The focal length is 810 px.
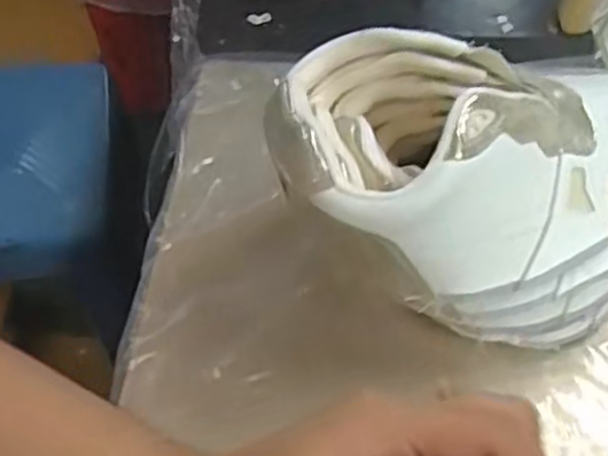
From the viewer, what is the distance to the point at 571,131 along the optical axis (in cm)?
40.6

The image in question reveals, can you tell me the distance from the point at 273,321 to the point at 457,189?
0.572 feet

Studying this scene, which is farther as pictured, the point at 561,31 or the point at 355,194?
the point at 561,31

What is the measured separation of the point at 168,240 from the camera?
0.513m

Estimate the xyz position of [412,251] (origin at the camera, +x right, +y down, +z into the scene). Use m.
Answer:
(0.048, 0.010, 0.366)

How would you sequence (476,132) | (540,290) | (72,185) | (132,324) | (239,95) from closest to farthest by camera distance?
1. (476,132)
2. (540,290)
3. (132,324)
4. (239,95)
5. (72,185)

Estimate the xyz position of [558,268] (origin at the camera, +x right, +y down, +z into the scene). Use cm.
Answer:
(11.9, 1.8, 39.3)

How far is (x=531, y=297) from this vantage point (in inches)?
15.60

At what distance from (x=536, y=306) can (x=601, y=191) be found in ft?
0.214

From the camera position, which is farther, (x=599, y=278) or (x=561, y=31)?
(x=561, y=31)

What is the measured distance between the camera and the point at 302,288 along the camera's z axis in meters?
0.499

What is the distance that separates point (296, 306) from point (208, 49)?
225mm

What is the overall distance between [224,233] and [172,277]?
0.044 meters

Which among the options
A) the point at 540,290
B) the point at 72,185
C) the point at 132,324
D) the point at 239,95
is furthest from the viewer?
the point at 72,185

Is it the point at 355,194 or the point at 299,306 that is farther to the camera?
the point at 299,306

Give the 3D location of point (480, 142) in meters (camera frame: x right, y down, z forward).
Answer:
(0.077, -0.038, 0.356)

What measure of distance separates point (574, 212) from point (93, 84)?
24.64 inches

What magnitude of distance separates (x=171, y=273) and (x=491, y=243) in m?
0.214

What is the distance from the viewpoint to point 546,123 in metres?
0.394

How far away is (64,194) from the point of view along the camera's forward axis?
886 millimetres

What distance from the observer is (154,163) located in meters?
0.709

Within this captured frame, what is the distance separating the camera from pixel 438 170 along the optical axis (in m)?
0.352

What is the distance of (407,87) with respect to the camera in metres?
0.434
